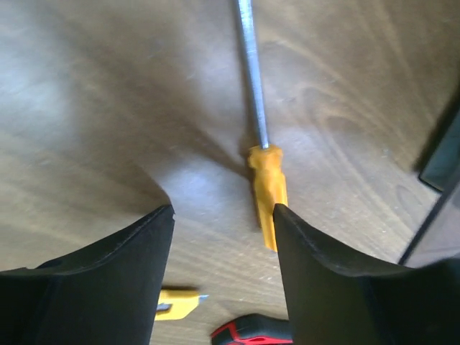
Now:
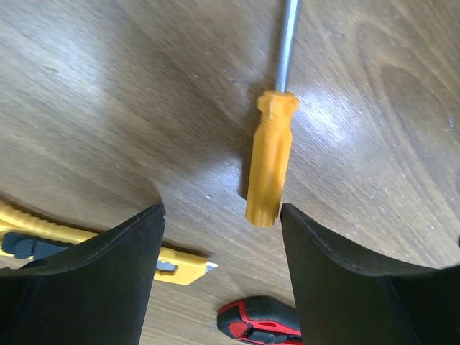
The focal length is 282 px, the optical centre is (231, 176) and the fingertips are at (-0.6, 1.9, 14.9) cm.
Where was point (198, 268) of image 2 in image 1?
[190, 302]
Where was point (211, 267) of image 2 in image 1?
[202, 298]
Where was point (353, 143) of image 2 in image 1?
[311, 178]
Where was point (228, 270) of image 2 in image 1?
[216, 299]
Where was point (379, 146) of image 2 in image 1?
[333, 177]
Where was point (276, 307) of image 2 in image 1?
[263, 323]
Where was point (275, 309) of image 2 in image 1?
[262, 324]
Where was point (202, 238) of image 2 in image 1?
[190, 276]
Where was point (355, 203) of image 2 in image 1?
[319, 224]
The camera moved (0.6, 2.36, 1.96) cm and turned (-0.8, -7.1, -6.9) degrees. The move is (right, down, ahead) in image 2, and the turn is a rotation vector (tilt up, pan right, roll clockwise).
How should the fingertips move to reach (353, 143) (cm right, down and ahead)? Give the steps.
Same point in image 1: (311, 178)
Lens distortion: small
Without the rotation = (311, 178) rotated by (0.8, 7.1, 6.9) degrees = (350, 186)
Disparity in y = 186 - 143 = 43 px
Pixels from centre = 186 - 176 = 10 px
Depth = (focal length × move down - pixels from centre × move ahead) / disparity = (282 × 2.36 - 10 × 1.96) / 43 = (665.52 - 19.6) / 43 = 645.92 / 43 = 15.0 cm
Right of the camera = (x - centre x) × depth / focal length = (353 - 231) × 15.0 / 282 = 6.5 cm
Down from the camera = (y - centre y) × depth / focal length = (143 - 176) × 15.0 / 282 = -1.8 cm
From the fingertips = (right, down, depth) - fingertips = (6.5, -1.8, 15.0) - (-0.6, 1.9, 14.9) = (7.1, -3.7, 0.1) cm
Is that point where the fingertips would close? no
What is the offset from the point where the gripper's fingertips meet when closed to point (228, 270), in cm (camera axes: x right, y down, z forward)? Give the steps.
Same point in image 1: (216, 299)
Lens distortion: small
Without the rotation = (216, 299) rotated by (0.8, 7.1, 6.9) degrees = (237, 294)
Disparity in y = 294 - 270 = 24 px
Pixels from centre = 294 - 176 = 118 px
Depth = (focal length × move down - pixels from centre × move ahead) / disparity = (282 × 2.36 - 118 × 1.96) / 24 = (665.52 - 231.28) / 24 = 434.24 / 24 = 18.1 cm
Right of the camera = (x - centre x) × depth / focal length = (228 - 231) × 18.1 / 282 = -0.2 cm
Down from the camera = (y - centre y) × depth / focal length = (270 - 176) × 18.1 / 282 = 6.0 cm
From the fingertips = (right, down, depth) - fingertips = (-0.2, 6.0, 18.1) - (-0.6, 1.9, 14.9) = (0.4, 4.1, 3.2) cm
Is that point where the fingertips would close? no
